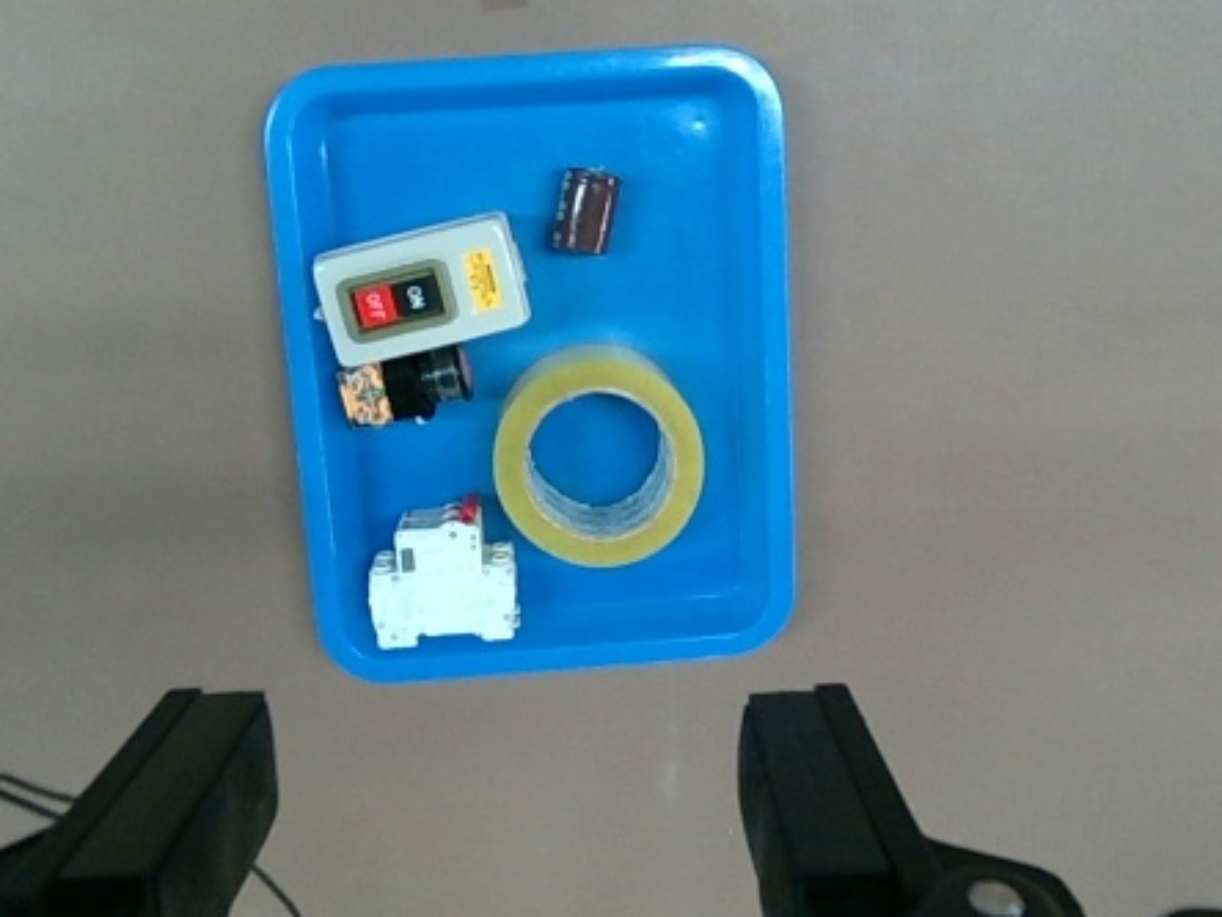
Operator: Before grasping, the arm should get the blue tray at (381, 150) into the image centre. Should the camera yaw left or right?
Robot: left
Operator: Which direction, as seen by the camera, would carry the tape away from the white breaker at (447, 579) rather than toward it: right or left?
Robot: right
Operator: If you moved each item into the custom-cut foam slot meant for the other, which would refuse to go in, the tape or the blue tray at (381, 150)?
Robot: the blue tray
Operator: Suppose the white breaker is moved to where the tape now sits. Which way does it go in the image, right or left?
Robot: right
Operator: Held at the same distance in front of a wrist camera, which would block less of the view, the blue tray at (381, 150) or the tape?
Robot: the tape
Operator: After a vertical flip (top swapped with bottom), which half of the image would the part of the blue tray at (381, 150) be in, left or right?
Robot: left
